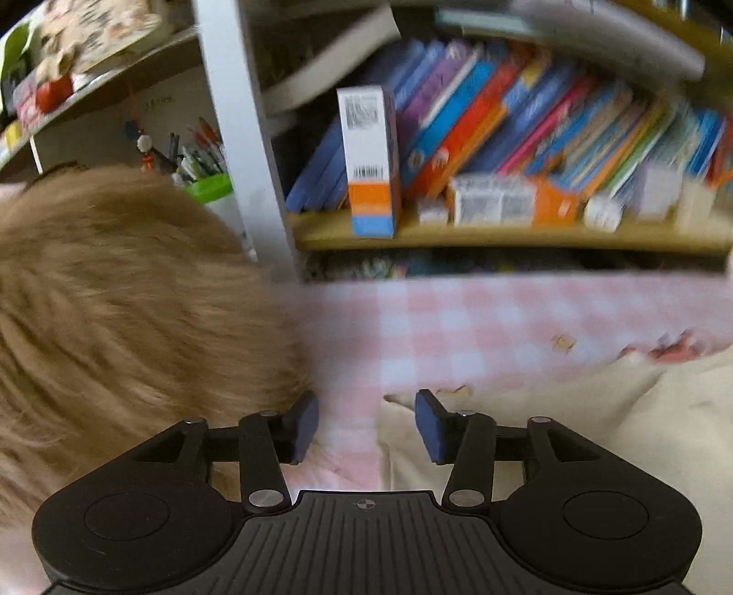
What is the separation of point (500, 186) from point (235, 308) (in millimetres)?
282

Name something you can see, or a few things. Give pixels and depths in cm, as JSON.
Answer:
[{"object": "pink checked cloth", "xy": [458, 330], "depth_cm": 26.4}, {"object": "cream garment", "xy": [595, 425], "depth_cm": 17.4}, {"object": "brown furry mass", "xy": [114, 320], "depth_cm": 12.4}, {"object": "bookshelf", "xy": [504, 232], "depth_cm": 32.7}]

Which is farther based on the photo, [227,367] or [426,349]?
[426,349]

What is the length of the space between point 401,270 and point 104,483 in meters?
0.35

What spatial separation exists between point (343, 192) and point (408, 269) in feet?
0.38

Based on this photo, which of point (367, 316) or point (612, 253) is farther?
point (612, 253)

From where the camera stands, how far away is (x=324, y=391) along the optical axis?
0.749ft

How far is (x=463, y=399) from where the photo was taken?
20.7cm

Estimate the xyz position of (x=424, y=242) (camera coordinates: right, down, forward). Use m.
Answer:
(0.058, -0.075, 0.339)

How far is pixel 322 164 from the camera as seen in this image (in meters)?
0.36

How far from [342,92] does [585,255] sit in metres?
0.32

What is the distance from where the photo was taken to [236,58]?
0.22m

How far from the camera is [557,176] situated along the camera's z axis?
1.143 feet

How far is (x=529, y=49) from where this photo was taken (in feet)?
0.85

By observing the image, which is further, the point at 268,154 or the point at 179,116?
the point at 179,116

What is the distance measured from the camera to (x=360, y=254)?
1.256 ft

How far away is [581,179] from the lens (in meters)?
0.34

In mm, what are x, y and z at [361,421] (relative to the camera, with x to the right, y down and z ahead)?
(-4, 65, 207)
